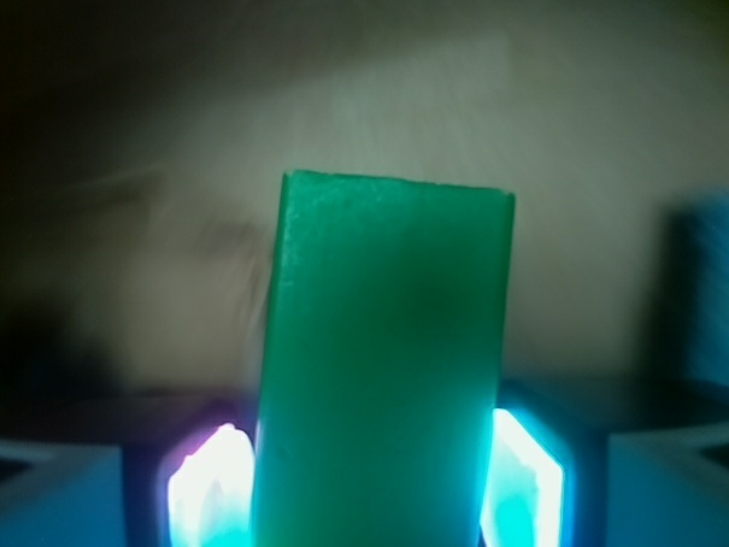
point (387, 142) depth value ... 7.9 cm
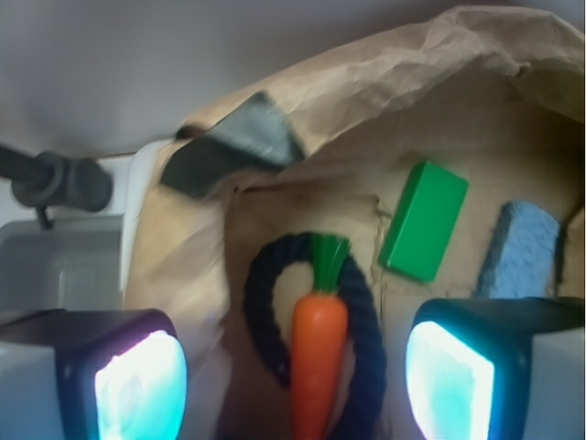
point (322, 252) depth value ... 15.4 cm
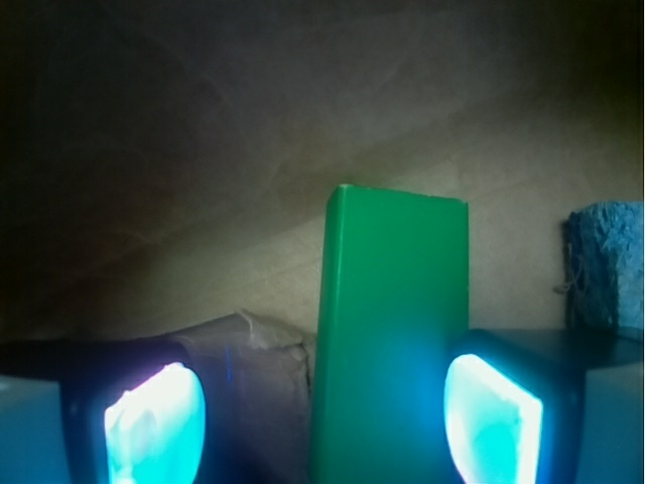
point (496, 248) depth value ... 7.6 cm
